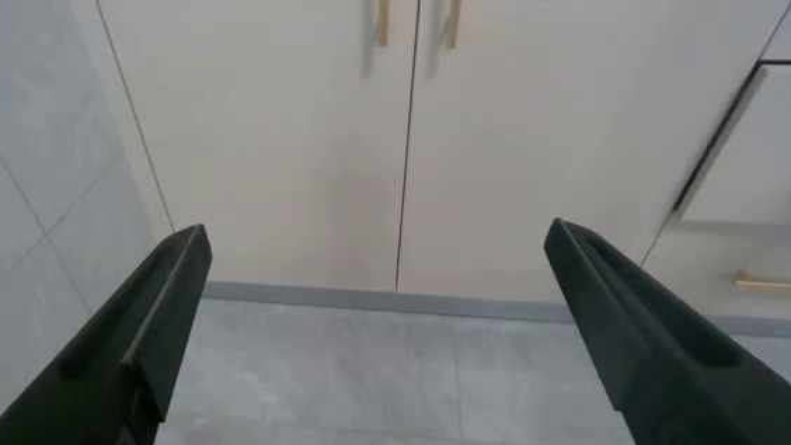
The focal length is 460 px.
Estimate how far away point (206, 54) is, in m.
0.602
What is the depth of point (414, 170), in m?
0.700
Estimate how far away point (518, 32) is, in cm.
55.1
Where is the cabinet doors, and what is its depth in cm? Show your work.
Pixel: (279, 127)
Edge pixels: (149, 145), (406, 145)
Apparent size = 406 - 149 = 257 px
True size ~ 38.7 cm
Depth = focal length * true size / apparent size = 460 * 38.7 / 257 = 69.3 cm
